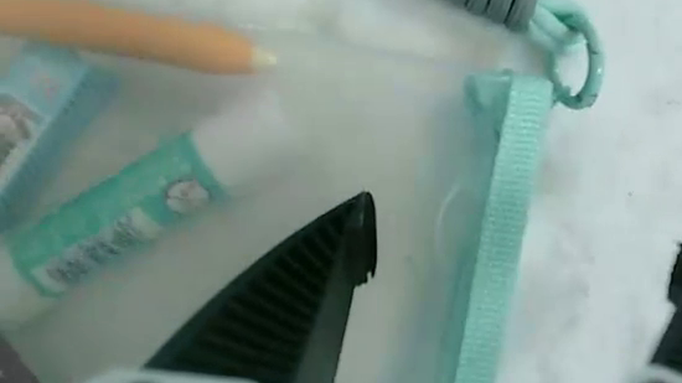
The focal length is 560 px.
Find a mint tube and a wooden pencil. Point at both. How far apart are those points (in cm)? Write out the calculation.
Mint tube: at (113, 223), depth ≈ 13.5 cm
Wooden pencil: at (123, 34), depth ≈ 13.7 cm
Gap across the image ≈ 4.6 cm
Depth gap = 13.7 - 13.5 = 0.2 cm
Distance = √(gap across the image² + depth gap²) = √(4.6² + 0.2²) = 4.6 cm
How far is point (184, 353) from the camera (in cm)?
8.5
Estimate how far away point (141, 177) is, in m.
0.136
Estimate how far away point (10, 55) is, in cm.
14.3
